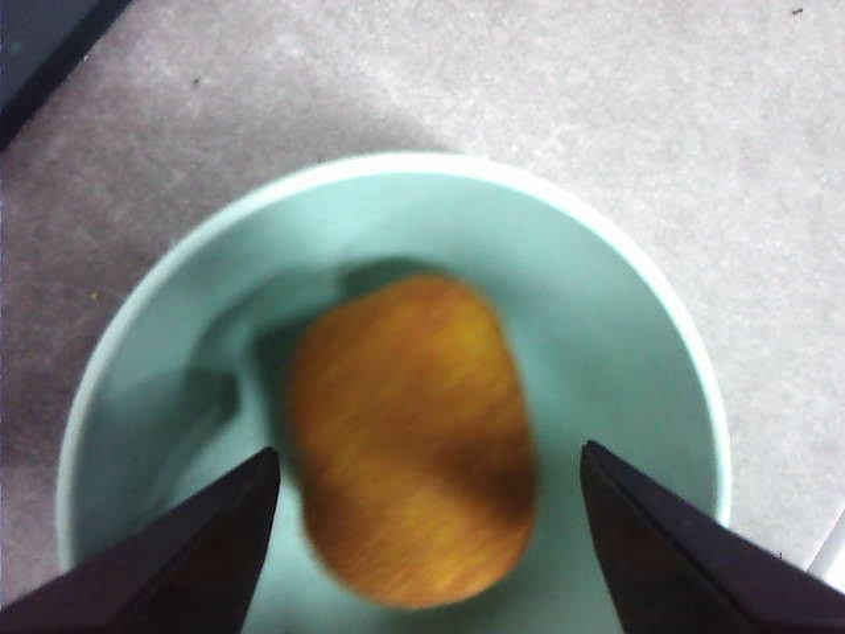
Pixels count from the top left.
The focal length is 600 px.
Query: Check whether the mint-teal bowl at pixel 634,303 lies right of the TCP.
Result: yes
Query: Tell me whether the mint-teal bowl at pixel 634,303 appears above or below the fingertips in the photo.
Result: above
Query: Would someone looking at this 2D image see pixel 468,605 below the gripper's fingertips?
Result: yes
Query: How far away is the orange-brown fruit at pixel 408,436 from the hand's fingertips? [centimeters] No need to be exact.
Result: ~1 cm
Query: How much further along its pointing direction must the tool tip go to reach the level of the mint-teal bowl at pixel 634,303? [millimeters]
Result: ~10 mm
